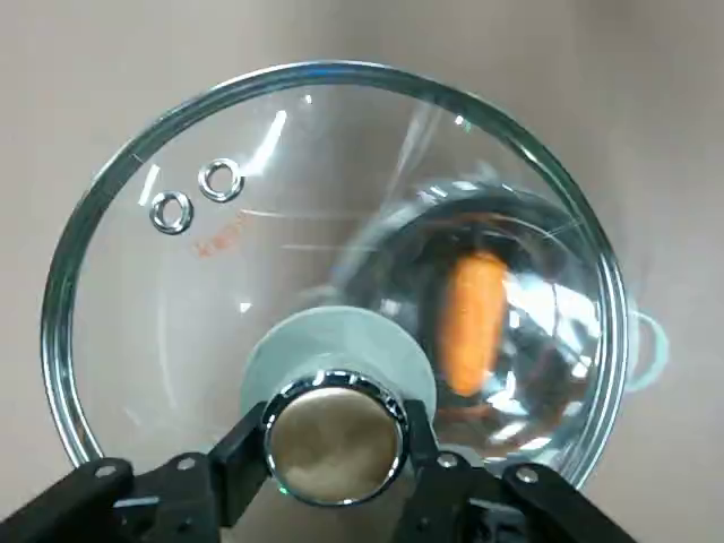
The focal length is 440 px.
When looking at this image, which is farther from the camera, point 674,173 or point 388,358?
point 674,173

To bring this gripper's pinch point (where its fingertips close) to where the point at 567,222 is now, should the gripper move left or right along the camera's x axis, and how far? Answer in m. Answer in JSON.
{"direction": "right", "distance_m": 0.097}

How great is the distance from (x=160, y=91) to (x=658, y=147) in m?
0.487

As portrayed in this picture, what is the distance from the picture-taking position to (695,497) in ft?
1.631

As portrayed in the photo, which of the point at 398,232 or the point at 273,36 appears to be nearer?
the point at 398,232

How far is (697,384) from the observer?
473 millimetres

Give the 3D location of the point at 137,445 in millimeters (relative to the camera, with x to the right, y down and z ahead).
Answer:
(-108, 80, 208)

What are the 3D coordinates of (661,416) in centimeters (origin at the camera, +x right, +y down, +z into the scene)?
(32.8, 15.4, 47.9)

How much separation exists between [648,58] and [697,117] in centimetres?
7.6

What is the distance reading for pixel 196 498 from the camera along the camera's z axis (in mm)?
86

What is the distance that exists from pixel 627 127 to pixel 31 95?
0.569 m

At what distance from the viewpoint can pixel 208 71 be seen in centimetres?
40.7

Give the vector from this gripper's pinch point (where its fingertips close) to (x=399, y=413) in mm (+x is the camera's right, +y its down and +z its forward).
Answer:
(18, -12, -33)

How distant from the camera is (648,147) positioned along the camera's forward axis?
16.99 inches

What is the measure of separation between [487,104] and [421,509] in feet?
0.504

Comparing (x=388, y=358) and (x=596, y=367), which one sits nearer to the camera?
(x=388, y=358)

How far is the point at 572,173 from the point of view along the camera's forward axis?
433 mm

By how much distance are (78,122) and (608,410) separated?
48.0cm

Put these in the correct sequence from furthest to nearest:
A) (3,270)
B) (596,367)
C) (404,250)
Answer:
(3,270), (404,250), (596,367)

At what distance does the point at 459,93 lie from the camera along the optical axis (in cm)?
17.5

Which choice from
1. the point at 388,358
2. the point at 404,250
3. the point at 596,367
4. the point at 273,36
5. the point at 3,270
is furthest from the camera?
the point at 3,270

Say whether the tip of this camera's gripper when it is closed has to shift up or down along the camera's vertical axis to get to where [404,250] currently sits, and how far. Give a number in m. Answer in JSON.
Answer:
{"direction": "up", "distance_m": 0.065}

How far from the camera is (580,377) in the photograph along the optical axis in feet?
0.644

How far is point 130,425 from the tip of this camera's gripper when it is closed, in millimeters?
118

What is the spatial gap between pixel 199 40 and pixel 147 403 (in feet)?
1.106

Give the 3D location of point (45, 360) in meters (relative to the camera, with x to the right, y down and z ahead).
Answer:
(-0.127, 0.033, 0.174)

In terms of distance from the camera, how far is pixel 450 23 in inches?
16.09
